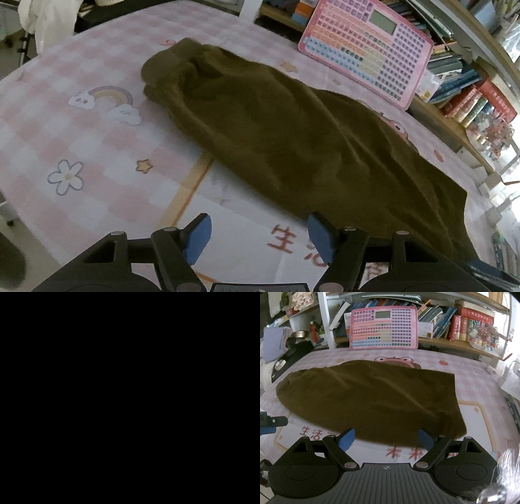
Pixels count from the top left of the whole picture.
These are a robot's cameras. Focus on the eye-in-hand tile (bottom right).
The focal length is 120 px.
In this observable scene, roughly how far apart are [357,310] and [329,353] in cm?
26.4

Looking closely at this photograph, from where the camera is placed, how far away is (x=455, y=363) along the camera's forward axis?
40.9cm

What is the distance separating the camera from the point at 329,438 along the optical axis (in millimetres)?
85

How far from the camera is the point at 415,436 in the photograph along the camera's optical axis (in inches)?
7.85

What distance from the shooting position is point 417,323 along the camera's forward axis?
0.45m

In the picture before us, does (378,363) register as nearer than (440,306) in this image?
Yes

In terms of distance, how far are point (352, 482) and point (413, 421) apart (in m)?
0.18

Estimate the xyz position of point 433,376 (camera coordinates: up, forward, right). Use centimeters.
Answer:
(6.2, 29.7, 12.5)

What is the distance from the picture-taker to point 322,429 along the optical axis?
228mm

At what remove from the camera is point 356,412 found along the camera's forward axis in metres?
0.24

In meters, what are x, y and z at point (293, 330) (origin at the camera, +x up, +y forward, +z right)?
(0.537, 0.602, -0.705)

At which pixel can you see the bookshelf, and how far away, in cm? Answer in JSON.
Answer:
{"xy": [462, 324], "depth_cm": 45.9}

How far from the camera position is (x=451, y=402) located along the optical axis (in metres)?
0.23

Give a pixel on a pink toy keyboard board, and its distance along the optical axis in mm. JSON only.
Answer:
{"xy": [384, 327], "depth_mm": 481}

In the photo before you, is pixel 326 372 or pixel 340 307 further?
pixel 340 307

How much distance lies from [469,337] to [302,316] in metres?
1.18

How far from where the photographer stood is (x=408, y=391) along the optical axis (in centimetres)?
27.7

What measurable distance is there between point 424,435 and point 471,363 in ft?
1.65

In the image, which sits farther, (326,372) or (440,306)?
(440,306)
